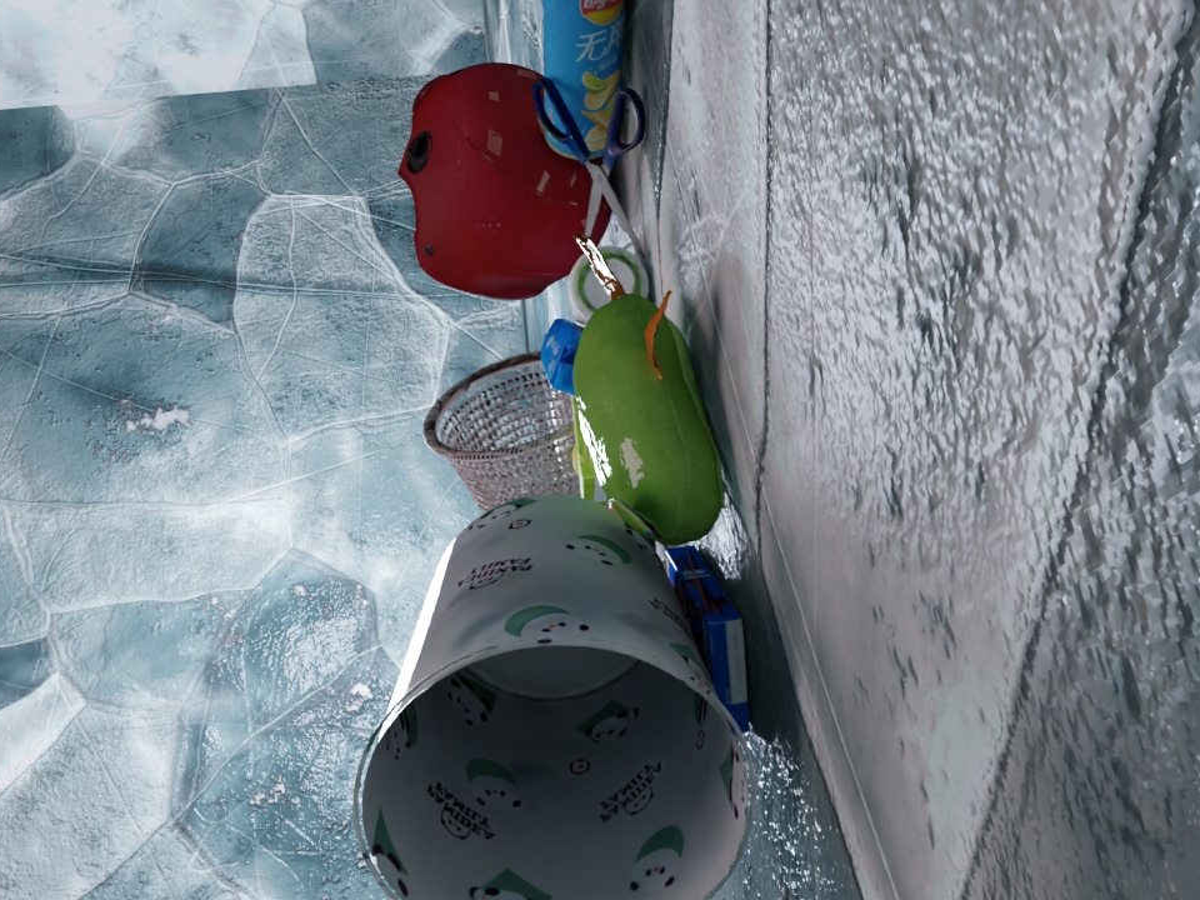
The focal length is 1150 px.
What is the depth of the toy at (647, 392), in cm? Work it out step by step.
Opposite edges: (592, 240), (669, 546)
True size ≈ 22.3 cm
Size in pixels = √((669 - 592)² + (546 - 240)²) = 316 px
Depth = focal length · true size / size in pixels = 1150 · 22.3 / 316 = 81.2 cm
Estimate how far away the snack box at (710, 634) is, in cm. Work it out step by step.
Opposite edges: (674, 547), (749, 729)
True size ≈ 14.5 cm
Size in pixels = √((749 - 674)² + (729 - 547)²) = 197 px
Depth = focal length · true size / size in pixels = 1150 · 14.5 / 197 = 84.6 cm
